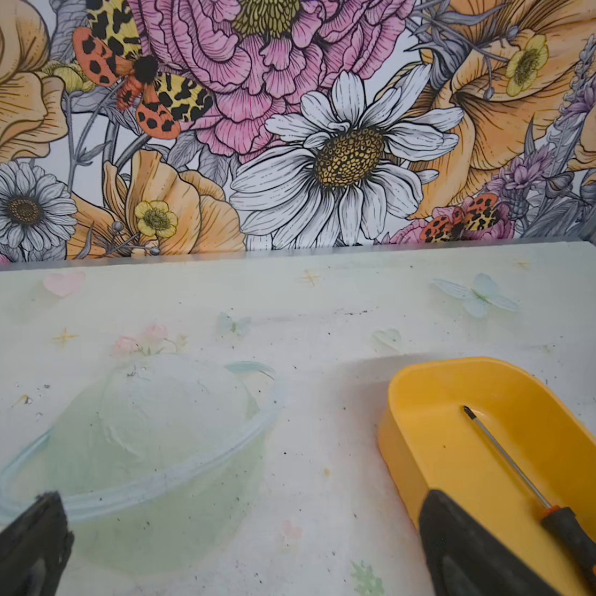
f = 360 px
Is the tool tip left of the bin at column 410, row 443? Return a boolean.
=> true
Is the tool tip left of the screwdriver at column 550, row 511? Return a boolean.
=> true
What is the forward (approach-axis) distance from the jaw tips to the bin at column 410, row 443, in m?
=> approximately 0.146 m
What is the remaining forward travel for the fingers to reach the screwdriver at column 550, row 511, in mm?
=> approximately 139 mm
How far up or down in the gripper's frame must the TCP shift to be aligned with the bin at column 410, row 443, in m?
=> 0.126 m down
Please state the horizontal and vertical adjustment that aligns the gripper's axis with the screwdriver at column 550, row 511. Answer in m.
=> 0.256 m to the right / 0.192 m down
